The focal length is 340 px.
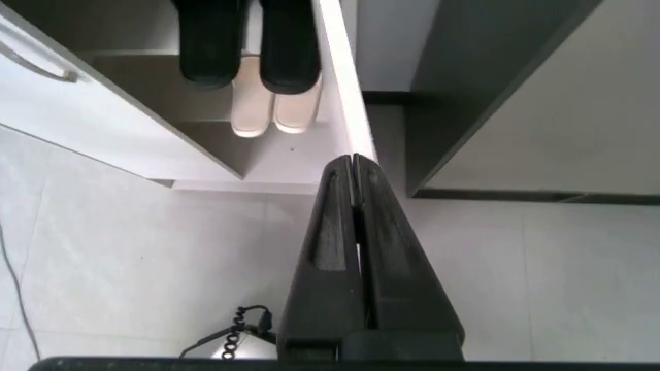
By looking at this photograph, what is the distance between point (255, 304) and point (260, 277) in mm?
83

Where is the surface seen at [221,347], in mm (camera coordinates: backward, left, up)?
(-973, 310, -480)

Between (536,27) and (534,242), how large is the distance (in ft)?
2.876

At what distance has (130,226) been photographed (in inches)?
42.65

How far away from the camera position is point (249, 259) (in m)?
1.047

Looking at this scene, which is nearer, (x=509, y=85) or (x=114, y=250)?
(x=509, y=85)

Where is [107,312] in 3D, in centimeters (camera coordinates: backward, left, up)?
(-105.9, 69.9, -41.4)

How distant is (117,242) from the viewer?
3.542ft

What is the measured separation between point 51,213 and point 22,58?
1.044 meters

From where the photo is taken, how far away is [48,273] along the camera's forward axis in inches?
43.00

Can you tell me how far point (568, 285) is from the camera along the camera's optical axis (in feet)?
3.182

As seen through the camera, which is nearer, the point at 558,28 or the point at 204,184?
the point at 558,28

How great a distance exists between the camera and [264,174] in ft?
3.196

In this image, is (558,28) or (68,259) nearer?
(558,28)

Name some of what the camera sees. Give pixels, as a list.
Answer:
- coiled cable [238,330]

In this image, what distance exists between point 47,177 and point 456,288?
1.387 m

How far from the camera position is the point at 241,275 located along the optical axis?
3.425 ft

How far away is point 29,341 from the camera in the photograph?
1.066m
